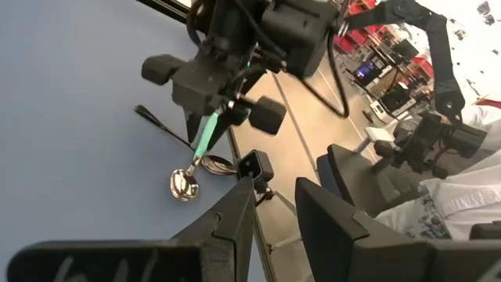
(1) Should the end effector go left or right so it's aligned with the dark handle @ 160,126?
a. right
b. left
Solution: b
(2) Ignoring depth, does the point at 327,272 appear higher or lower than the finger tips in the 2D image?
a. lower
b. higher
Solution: a
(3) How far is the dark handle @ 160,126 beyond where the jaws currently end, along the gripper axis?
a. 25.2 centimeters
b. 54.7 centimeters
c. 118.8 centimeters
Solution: a
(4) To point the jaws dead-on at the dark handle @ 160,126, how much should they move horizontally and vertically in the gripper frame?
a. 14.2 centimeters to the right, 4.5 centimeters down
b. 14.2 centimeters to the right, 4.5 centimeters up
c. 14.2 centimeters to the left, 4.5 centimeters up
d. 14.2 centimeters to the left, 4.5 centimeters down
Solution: d
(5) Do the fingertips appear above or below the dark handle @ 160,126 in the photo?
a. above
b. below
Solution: b
